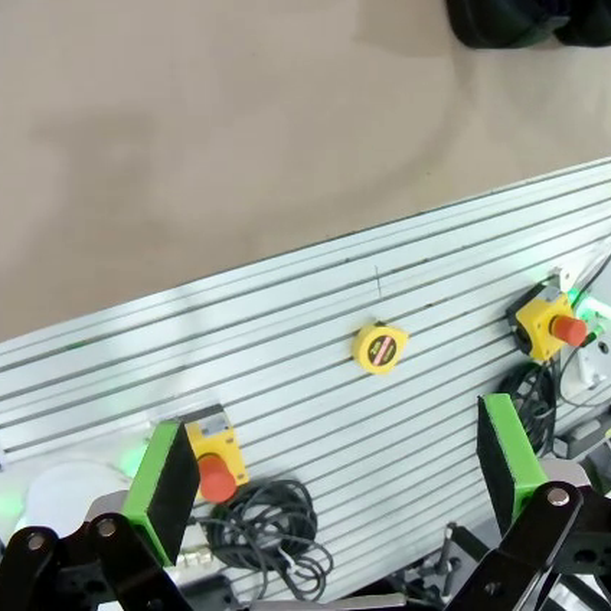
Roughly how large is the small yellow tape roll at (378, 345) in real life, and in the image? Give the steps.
Physical size ≈ 5.8 cm
Edges: (367, 371), (386, 326)
Apparent size = √((386 − 367)² + (371 − 326)²) = 49 px
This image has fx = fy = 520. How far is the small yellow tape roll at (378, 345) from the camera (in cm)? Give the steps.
Depth = focal length × physical size / apparent size = 520 × 5.8 / 49 = 61.6 cm
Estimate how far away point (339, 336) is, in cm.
61.3
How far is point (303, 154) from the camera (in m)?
0.396
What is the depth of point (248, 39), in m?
0.355
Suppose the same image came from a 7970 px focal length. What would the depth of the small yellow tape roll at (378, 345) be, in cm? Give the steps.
Depth = focal length × physical size / apparent size = 7970 × 5.8 / 49 = 943.4 cm
